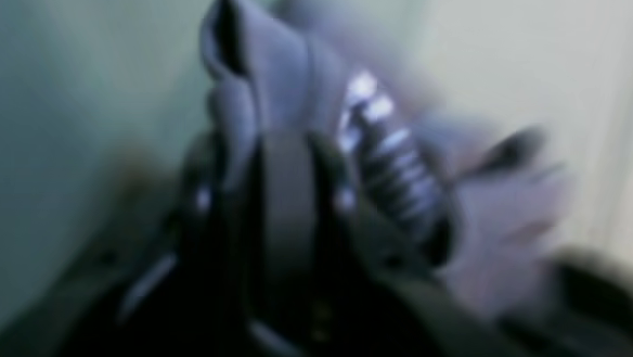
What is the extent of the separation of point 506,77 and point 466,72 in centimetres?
4.0

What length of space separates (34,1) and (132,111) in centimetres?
4.1

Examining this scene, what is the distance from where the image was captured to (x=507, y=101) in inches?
13.57

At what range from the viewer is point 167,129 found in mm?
188

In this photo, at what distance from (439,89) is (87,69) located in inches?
7.15

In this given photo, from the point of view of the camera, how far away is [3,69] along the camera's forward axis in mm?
152

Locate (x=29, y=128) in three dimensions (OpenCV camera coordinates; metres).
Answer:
(-0.080, -0.014, 0.158)

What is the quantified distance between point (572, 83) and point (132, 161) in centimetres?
31.8

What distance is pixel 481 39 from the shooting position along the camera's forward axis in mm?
324

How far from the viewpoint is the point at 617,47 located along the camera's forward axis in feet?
1.47

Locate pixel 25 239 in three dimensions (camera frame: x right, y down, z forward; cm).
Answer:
(-8.2, 1.7, 15.8)

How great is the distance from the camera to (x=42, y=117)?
0.526ft

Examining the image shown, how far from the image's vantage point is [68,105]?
0.17 metres

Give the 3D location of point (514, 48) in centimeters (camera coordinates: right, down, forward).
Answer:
(10.9, -7.2, 34.8)

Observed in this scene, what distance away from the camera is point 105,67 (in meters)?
0.17

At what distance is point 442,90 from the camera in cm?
30.0
